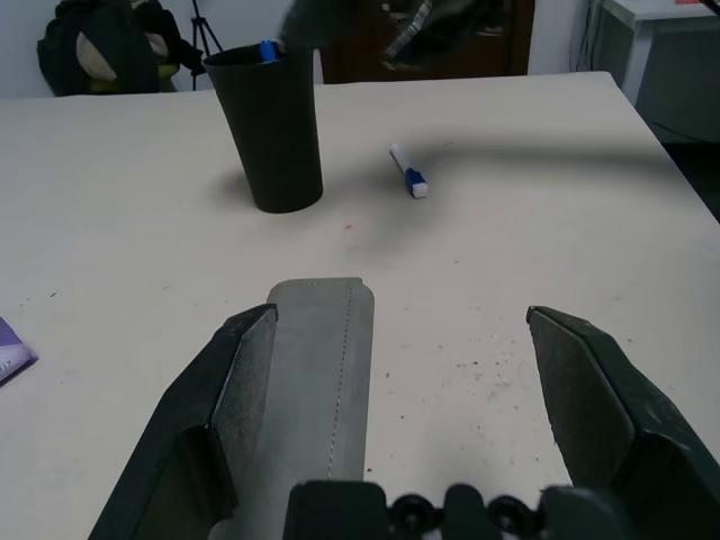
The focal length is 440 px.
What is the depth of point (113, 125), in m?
0.630
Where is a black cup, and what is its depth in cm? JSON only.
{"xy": [270, 125], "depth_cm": 32.6}
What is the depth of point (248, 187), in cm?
41.6
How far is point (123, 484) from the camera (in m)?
0.062
